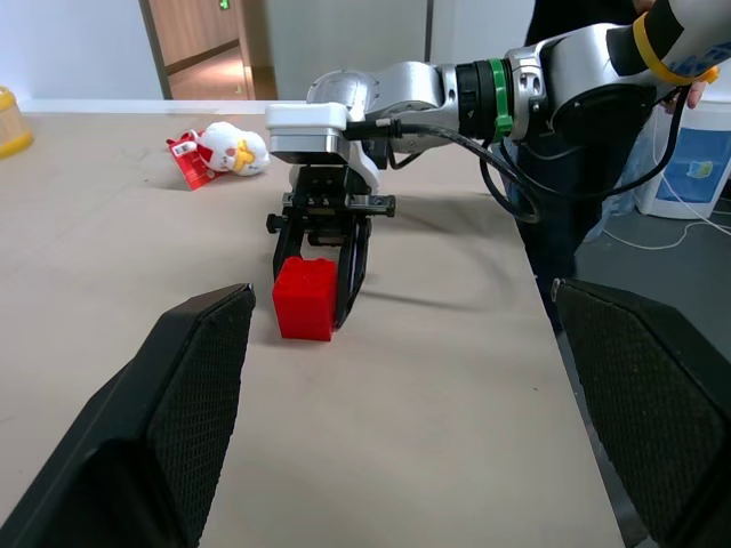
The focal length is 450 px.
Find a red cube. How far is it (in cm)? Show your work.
Position in the image: (305, 298)
Edge pixels: (301, 339), (306, 260)
Span in pixels = sqrt((306 - 301)^2 + (339 - 260)^2) = 79 px
Physical span ≈ 4.8 cm
Distance from the camera = focal length * physical span / span in pixels = 450 * 4.8 / 79 = 27.3 cm
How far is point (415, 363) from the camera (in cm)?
25.8
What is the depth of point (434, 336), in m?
0.276
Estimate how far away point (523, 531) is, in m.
0.181
